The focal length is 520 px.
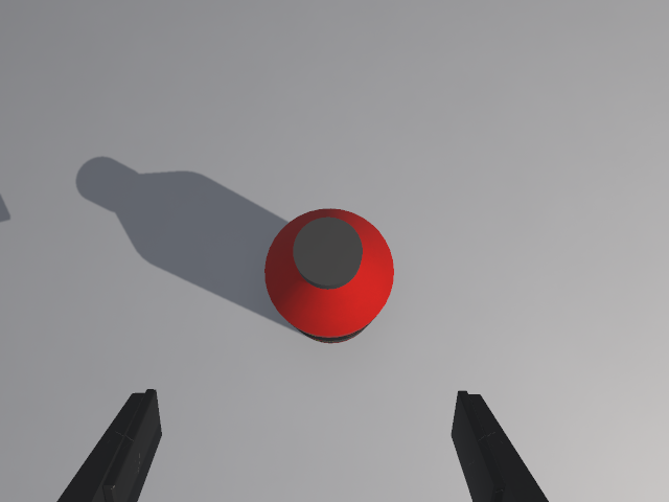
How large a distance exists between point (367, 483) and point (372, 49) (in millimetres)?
334

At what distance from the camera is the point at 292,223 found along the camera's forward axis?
275mm

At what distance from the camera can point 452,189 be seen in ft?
1.33

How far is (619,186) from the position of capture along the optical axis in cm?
40.5

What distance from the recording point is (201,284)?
39.0cm

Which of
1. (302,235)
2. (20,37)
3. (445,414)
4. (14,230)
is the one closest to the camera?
(302,235)

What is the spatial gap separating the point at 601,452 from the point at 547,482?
0.04 metres

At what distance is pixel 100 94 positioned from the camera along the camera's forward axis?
0.42m

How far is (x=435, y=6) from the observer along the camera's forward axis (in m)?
0.44

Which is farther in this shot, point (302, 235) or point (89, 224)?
point (89, 224)

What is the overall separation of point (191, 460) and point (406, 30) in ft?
1.22

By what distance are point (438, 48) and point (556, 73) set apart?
0.10 m

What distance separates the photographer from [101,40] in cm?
43.2

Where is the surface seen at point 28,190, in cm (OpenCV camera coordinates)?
(-23.8, -4.7, 40.5)

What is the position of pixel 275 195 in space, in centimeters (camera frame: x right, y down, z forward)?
(-4.6, -4.3, 40.4)

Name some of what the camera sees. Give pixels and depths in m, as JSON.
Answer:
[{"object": "bottle", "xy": [329, 268], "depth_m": 0.222}]

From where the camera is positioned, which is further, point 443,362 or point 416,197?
point 416,197

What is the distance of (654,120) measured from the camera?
416 millimetres
